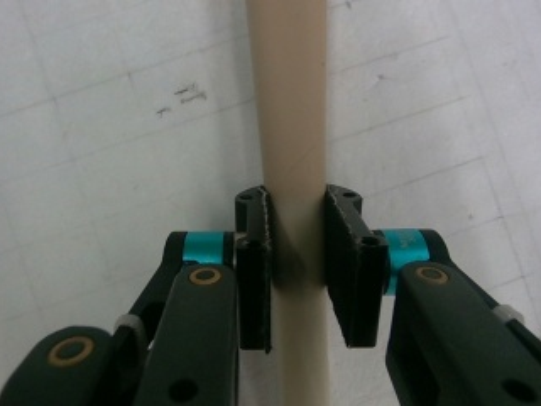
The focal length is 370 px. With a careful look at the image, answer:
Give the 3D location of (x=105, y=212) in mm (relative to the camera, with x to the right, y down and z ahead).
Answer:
(-50, 3, 108)

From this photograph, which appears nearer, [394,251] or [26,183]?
[394,251]

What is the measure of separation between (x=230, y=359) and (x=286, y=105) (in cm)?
5.6

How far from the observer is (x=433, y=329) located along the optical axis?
55 mm

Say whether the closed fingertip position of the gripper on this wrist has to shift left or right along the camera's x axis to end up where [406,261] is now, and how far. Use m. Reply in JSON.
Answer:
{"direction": "right", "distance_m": 0.022}

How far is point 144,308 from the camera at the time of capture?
0.208 feet

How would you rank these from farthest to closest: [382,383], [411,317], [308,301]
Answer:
[382,383]
[308,301]
[411,317]

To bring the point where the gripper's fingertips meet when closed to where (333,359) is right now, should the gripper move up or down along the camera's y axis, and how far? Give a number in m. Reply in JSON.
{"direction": "down", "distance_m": 0.038}

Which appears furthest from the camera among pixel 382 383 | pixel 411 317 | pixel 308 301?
pixel 382 383

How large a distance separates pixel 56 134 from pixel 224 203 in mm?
55

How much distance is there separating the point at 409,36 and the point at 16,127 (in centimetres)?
12.3

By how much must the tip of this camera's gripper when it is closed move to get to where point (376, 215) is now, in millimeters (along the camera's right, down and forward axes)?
(28, -3, 0)

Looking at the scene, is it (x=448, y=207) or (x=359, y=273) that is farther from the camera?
(x=448, y=207)

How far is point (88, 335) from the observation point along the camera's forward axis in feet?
0.17

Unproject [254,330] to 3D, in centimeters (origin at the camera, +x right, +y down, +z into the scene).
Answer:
(-0.3, 2.5, 7.1)

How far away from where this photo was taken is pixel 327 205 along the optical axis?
8.9 centimetres

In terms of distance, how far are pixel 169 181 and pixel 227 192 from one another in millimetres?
18

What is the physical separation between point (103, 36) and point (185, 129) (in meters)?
0.04

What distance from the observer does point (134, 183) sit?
4.29 inches

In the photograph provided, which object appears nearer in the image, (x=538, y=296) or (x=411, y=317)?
(x=411, y=317)

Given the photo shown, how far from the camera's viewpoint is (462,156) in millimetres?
115

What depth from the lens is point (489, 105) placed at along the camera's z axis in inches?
4.56

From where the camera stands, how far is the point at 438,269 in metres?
0.07

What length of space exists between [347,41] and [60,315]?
0.12 meters

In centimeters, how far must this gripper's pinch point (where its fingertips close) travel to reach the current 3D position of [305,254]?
2.4

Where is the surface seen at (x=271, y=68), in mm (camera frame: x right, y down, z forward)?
(0, -31, 84)

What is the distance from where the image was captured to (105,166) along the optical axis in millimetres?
109
